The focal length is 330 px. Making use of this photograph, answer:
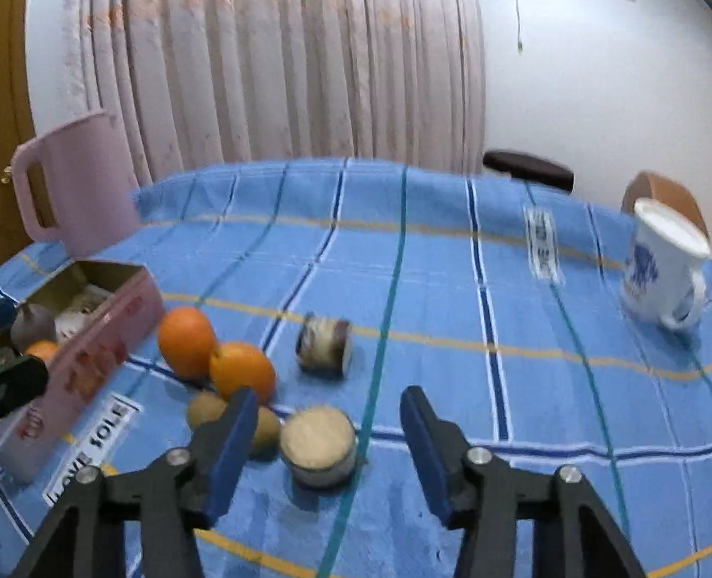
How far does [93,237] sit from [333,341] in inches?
17.17

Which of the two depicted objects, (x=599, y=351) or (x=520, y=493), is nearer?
(x=520, y=493)

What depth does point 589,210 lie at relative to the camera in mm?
309

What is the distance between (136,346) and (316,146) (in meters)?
1.34

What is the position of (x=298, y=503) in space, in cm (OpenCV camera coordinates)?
(-2.5, 9.9, 12.5)

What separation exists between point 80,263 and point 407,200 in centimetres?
37.0

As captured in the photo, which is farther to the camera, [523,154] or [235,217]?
[523,154]

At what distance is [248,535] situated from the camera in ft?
0.36

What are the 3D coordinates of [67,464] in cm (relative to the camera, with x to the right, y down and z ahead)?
(-17.5, 10.6, 11.7)

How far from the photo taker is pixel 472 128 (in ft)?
6.83

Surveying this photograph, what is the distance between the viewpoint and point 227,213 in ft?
1.32

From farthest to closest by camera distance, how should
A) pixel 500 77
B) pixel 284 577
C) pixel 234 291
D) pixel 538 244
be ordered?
pixel 500 77 > pixel 538 244 > pixel 234 291 > pixel 284 577

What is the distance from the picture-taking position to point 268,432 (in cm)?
14.3

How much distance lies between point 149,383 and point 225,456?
0.15 metres

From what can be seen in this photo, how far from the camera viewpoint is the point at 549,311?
0.24 m

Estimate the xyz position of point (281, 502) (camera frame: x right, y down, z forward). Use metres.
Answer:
(-0.033, 0.099, 0.125)

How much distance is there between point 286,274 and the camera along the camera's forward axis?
0.29 metres

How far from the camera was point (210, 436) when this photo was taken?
78mm

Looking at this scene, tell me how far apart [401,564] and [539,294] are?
0.803 ft

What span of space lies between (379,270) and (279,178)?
0.675 feet

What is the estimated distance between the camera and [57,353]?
13.9 centimetres

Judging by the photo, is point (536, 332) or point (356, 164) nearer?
point (536, 332)

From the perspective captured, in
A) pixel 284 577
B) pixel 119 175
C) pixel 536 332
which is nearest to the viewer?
pixel 284 577
